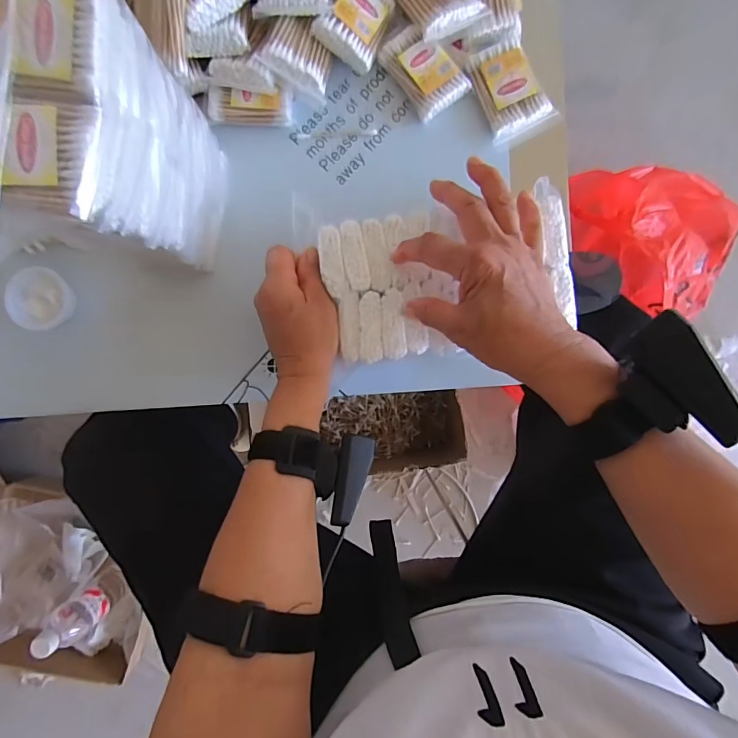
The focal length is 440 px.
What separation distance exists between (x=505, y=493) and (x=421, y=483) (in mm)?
472

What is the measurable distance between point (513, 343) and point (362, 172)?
24.4 centimetres

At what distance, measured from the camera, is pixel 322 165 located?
0.420m

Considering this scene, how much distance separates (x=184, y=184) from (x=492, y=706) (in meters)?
0.361

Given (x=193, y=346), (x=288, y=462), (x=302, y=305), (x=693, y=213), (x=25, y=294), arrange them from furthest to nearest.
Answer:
(x=693, y=213) > (x=193, y=346) > (x=25, y=294) > (x=302, y=305) > (x=288, y=462)

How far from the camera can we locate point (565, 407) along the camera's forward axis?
0.268m

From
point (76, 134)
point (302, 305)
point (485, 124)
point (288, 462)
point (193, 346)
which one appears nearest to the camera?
point (76, 134)

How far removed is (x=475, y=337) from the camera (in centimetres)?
28.8

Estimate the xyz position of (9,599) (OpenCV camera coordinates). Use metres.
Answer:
(-0.660, 0.424, 0.813)

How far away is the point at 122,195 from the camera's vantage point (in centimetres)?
25.1

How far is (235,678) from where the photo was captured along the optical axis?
0.238m

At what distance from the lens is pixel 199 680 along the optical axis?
233 millimetres

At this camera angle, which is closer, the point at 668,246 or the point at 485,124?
the point at 485,124

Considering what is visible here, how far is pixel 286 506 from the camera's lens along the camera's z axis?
11.67 inches

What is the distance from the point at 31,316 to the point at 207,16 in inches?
11.38

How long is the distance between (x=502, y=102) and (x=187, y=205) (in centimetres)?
29.5

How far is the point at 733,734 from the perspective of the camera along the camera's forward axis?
0.175m

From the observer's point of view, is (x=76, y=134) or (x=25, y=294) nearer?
(x=76, y=134)

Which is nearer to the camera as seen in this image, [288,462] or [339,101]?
[288,462]

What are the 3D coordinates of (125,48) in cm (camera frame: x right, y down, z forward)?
(-13.0, -17.1, 23.6)

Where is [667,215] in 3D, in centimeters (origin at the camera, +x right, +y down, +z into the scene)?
(40.9, -21.0, 60.5)

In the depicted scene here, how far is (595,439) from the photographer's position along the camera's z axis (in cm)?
36.4

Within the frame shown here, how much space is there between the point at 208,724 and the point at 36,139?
301 millimetres
